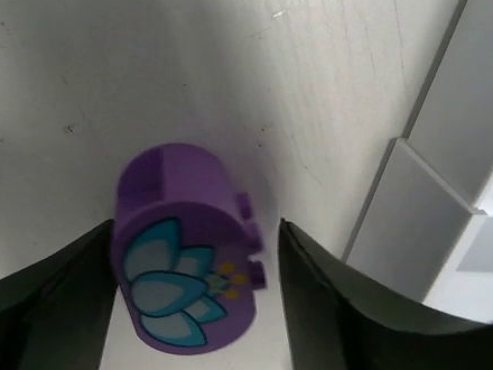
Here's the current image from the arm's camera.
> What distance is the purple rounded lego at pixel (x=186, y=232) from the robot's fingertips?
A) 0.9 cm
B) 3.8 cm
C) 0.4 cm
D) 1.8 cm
B
